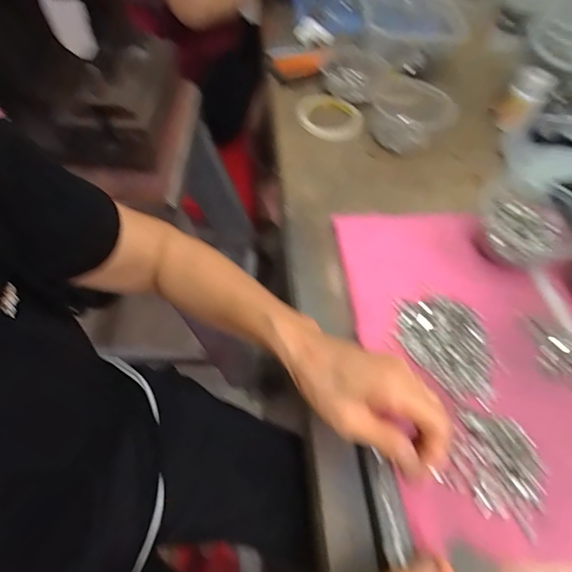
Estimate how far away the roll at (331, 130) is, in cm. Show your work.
Edge pixels: (295, 106), (362, 129)
Physical size ≈ 11.6 cm
Apparent size = √((362 - 295)² + (129 - 106)²) = 71 px
Focal length ≈ 360 px
Distance = focal length × physical size / apparent size = 360 × 11.6 / 71 = 58.8 cm
